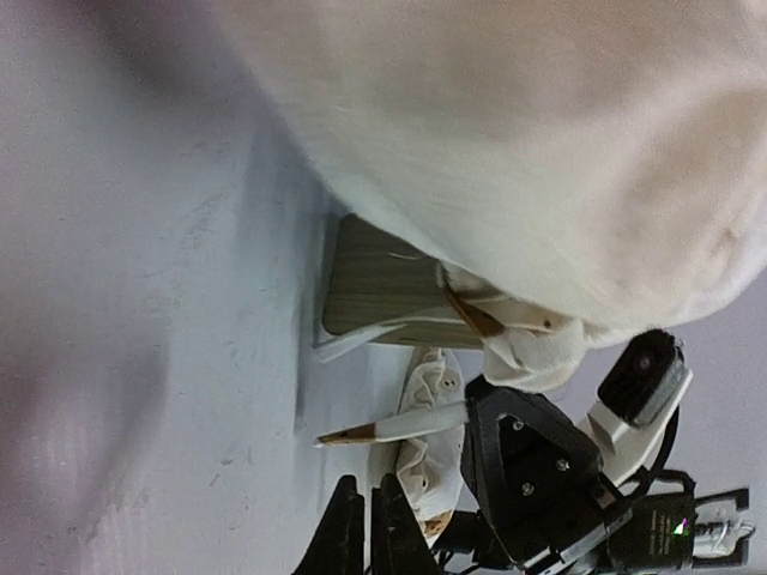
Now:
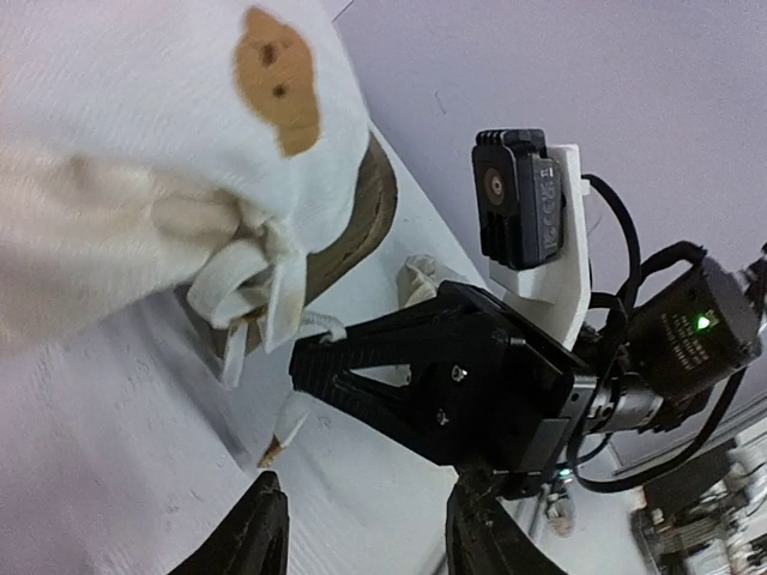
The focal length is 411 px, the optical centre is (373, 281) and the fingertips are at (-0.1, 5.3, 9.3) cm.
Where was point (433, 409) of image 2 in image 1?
[519, 480]
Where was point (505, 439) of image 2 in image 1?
[559, 526]
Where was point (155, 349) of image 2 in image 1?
[293, 276]
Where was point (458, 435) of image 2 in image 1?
[528, 509]
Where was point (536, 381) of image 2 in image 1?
[593, 499]
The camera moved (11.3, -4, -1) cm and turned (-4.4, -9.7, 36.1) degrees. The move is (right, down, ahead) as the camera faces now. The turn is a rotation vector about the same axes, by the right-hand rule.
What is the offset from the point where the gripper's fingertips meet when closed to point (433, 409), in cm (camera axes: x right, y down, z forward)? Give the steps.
Same point in image 1: (519, 480)
Lens distortion: too large to triangulate
Depth by eye: about 16.5 cm
Right of the camera: about 2.5 cm
Down from the camera: about 5.3 cm
Offset = (right, down, depth) - fingertips = (2.5, 5.3, 16.5) - (-0.1, 5.3, 9.3) = (2.6, 0.0, 7.2) cm
If I closed now, would that point be between the fingertips? no
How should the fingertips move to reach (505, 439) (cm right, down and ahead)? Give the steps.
Same point in image 1: (559, 526)
Lens distortion: too large to triangulate
Depth by eye: about 15.0 cm
Right of the camera: about 5.3 cm
Down from the camera: about 6.3 cm
Offset = (right, down, depth) - fingertips = (5.3, 6.3, 15.0) - (-0.1, 5.3, 9.3) = (5.4, 1.0, 5.7) cm
If I closed now, would that point be between the fingertips? no
